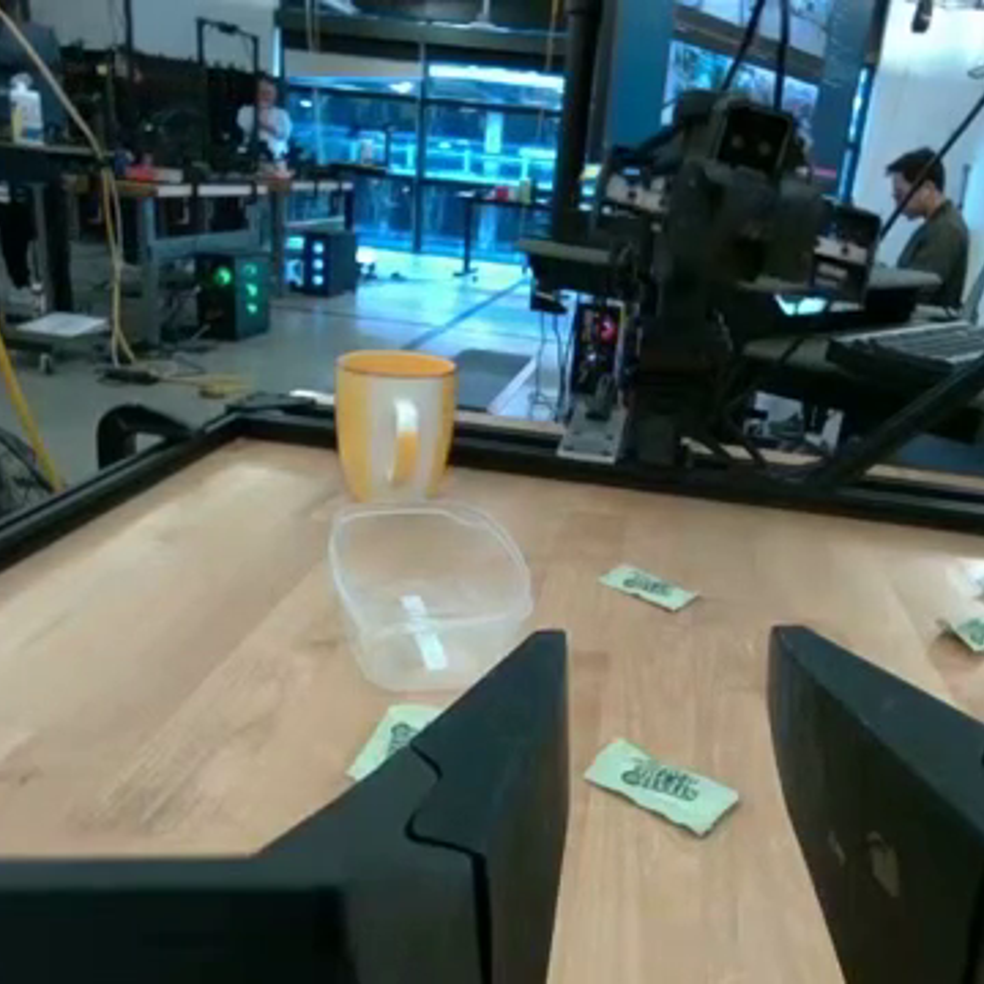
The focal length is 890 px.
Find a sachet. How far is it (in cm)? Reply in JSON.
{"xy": [660, 785], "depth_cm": 37.6}
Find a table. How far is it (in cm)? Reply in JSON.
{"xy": [848, 575], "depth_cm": 61.8}
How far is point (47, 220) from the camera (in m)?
3.79
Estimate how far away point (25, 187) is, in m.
3.72
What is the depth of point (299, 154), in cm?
458.2
